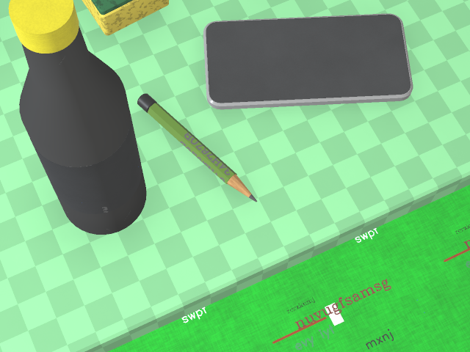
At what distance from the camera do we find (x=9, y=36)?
26.35 inches

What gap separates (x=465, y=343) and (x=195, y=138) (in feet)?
3.11

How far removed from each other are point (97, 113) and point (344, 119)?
234mm

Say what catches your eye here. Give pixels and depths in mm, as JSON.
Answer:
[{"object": "phone", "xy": [306, 61], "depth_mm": 654}]

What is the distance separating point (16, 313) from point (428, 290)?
1.00m

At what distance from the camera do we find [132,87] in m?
0.65

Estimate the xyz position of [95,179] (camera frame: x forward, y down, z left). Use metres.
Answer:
(0.519, 0.002, 0.083)

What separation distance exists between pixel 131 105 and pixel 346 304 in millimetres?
888

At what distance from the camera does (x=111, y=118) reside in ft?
1.57

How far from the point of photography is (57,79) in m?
0.44

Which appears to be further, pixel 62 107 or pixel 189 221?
pixel 189 221

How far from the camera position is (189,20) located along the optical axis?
0.68 m

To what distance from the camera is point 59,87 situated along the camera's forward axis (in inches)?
17.50

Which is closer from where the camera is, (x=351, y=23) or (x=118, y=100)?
(x=118, y=100)

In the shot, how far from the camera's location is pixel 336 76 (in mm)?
649

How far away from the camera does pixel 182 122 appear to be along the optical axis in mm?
641

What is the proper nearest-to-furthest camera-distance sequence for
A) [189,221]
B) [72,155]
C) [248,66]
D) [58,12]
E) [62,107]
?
[58,12] < [62,107] < [72,155] < [189,221] < [248,66]

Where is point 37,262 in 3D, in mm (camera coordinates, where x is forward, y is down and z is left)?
(597, 59, 135)
